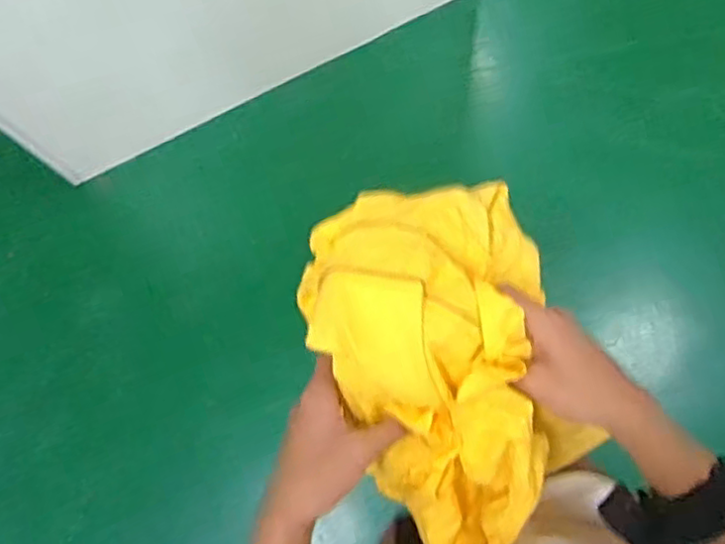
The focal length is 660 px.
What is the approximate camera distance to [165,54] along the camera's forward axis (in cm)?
185.7

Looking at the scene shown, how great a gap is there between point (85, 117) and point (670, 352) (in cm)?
164.0

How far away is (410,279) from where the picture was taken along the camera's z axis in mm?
474

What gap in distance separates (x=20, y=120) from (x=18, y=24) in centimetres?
21.4

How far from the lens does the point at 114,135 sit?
1.857m

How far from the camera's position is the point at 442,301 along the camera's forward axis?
48.1 centimetres

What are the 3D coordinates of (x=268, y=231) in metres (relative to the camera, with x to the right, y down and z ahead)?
(-0.293, -0.129, 2.176)

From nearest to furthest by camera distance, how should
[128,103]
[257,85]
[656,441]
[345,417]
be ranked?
[656,441] → [345,417] → [128,103] → [257,85]

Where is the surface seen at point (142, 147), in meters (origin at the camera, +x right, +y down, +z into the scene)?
(-0.599, -0.343, 1.918)

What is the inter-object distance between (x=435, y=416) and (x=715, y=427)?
4.936 ft

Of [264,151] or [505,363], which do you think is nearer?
[505,363]

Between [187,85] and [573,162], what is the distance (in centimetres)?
129.3

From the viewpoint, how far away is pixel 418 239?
1.688ft

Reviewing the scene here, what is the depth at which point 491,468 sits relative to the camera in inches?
19.98

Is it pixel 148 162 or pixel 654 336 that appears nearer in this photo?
pixel 654 336

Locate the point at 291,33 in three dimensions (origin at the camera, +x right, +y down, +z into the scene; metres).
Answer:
(-0.200, -0.694, 1.978)

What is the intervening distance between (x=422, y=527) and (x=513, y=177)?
1931 millimetres

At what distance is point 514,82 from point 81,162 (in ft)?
4.333

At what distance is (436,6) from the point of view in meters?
1.990

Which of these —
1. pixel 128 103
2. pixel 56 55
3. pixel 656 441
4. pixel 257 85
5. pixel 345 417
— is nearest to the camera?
pixel 656 441

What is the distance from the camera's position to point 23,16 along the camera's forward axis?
1.567 meters

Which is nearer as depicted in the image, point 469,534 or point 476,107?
point 469,534

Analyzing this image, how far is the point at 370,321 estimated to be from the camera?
471mm
